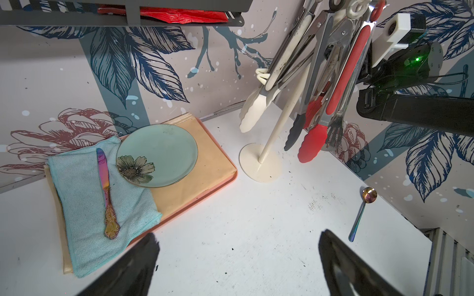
**Question:** Quick check: the green plate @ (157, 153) or the iridescent knife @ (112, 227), which is closer to the claw? Answer in a sentence.
**Answer:** The fingertips lie closer to one of the green plate and the iridescent knife: the iridescent knife.

